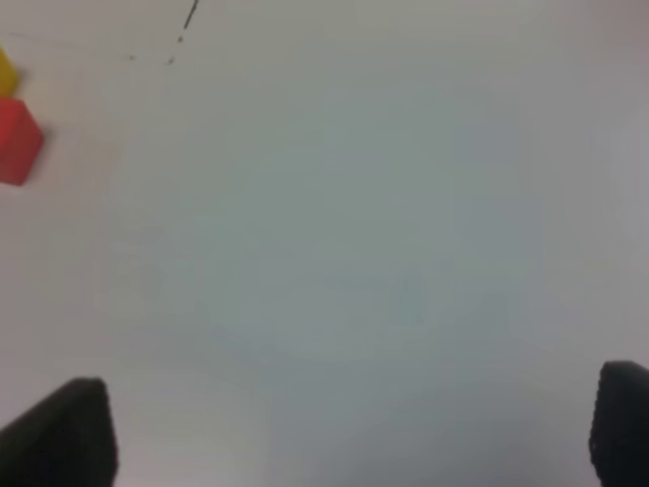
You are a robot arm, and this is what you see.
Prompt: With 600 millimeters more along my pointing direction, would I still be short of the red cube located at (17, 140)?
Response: no

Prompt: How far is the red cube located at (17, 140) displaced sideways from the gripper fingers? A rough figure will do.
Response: 18 centimeters to the left

